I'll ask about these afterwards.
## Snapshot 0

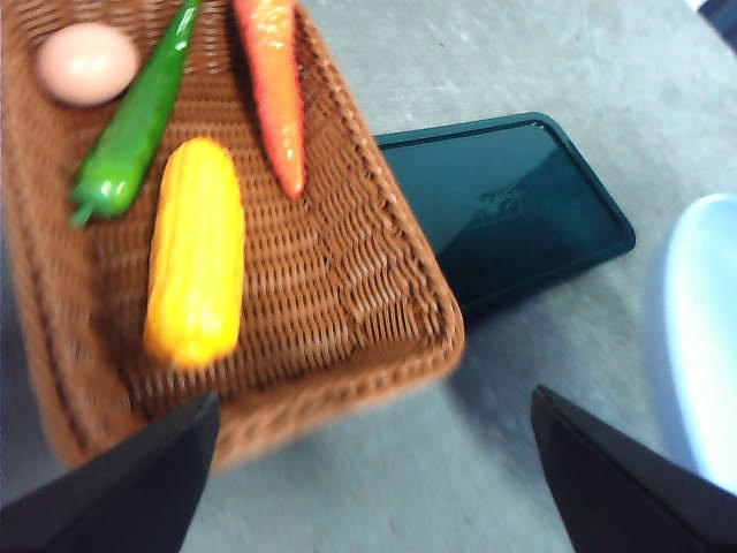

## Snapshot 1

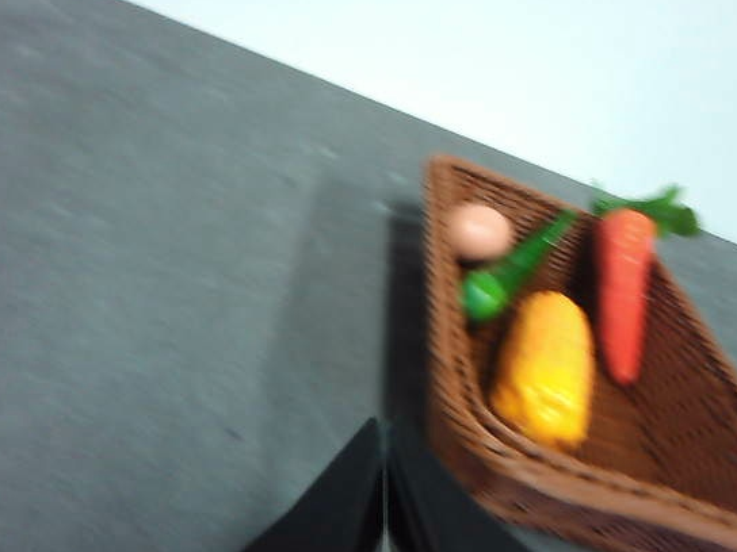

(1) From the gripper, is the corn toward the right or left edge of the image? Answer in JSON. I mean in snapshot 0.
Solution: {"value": "left"}
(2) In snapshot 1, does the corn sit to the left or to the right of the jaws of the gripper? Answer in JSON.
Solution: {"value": "right"}
